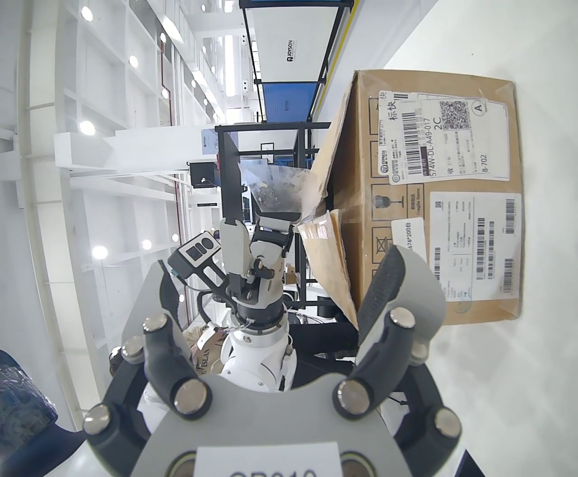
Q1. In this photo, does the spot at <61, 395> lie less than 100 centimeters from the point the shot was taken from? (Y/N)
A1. N

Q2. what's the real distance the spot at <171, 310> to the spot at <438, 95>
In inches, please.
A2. Around 10.6 inches.

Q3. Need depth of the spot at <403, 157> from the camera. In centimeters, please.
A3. Estimated at 19.3 centimeters.

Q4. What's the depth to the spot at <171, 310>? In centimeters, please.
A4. Depth: 9.0 centimeters.

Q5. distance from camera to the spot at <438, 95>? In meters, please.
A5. It's 0.190 meters away.

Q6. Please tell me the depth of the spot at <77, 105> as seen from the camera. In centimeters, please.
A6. 274.1 centimeters from the camera.

